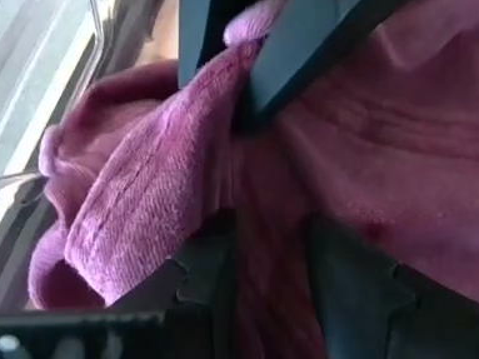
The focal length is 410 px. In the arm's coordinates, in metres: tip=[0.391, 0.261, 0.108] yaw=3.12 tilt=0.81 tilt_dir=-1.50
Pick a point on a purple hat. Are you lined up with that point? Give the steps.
Purple hat: at (435, 154)
Going straight down, the gripper lands at: (275, 228)
Error right in the image ≈ 0.044 m
Error up in the image ≈ 0.017 m
Image right, in the arm's axes = (cos(yaw), sin(yaw)) = (cos(3.12), sin(3.12)) = (-1.000, 0.022)
Image up, in the arm's axes = (-sin(yaw), cos(yaw)) = (-0.022, -1.000)
Move = error right × image right + error up × image up = 0.044 × (-1.000, 0.022) + 0.017 × (-0.022, -1.000) = (-0.044, -0.016) m
New position = tip + move = (0.391, 0.261) + (-0.044, -0.016) = (0.347, 0.245) m
Distance to move = √((-0.044)² + (-0.016)²) = 0.047 m
Lined up (within 0.02 m)? 0.047 ≥ 0.02, so no
